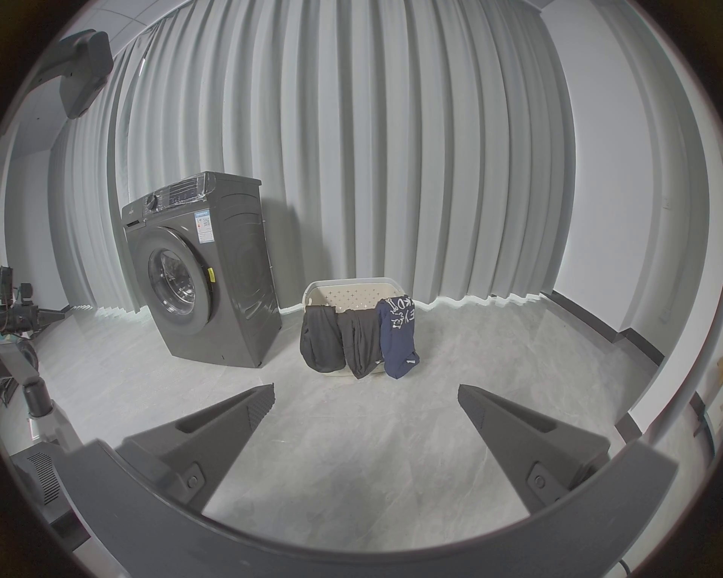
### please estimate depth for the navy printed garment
25.3 inches.

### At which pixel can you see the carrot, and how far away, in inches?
No carrot visible.

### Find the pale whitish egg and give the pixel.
Not in frame.

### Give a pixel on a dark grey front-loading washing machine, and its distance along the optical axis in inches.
(200,267), 22.4 inches

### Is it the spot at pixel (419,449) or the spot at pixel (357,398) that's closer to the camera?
The spot at pixel (419,449).

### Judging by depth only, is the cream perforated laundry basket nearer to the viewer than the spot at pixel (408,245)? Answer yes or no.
Yes.

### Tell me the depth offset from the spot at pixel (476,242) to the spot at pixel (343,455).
-27.7 inches.

